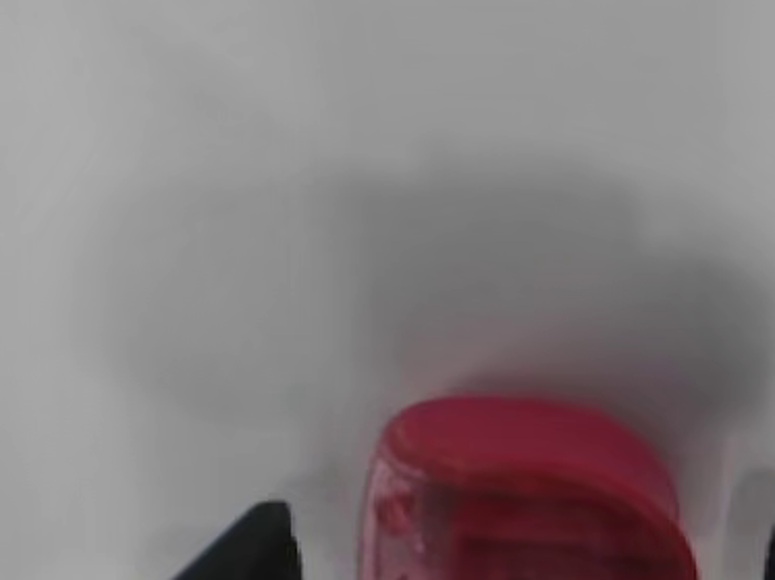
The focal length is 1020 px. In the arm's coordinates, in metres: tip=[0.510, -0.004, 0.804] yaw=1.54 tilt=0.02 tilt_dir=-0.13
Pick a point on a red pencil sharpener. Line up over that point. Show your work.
Red pencil sharpener: at (524, 554)
Going straight down, the gripper lands at: (528, 528)
Error right in the picture ~ 0.000 m
Error up in the picture ~ -0.003 m
Picture right, in the arm's axes = (cos(yaw), sin(yaw)) = (cos(1.54), sin(1.54)) = (0.031, 1.000)
Picture up, in the arm's axes = (-sin(yaw), cos(yaw)) = (-1.000, 0.031)
Move = error right * picture right + error up * picture up = 0.000 * (0.031, 1.000) + (-0.003) * (-1.000, 0.031) = (0.003, 0.000) m
New position = tip + move = (0.510, -0.004) + (0.003, 0.000) = (0.513, -0.004) m
Distance to move = sqrt(0.003**2 + 0.000**2) = 0.003 m
Lined up before the move (within 0.02 m)? 0.003 < 0.02, so yes
